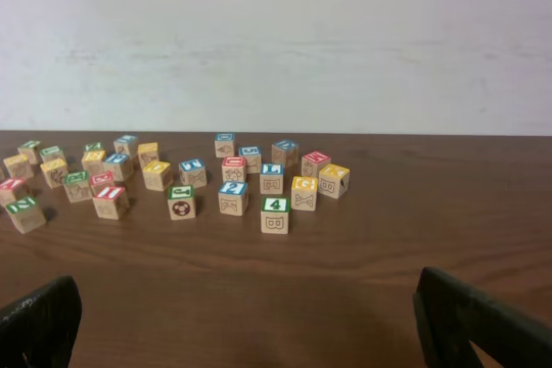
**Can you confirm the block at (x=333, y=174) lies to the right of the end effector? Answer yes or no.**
Yes.

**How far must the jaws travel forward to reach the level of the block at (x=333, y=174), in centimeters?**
31.5

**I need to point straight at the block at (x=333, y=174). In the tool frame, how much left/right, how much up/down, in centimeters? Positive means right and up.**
(11.5, -9.4)

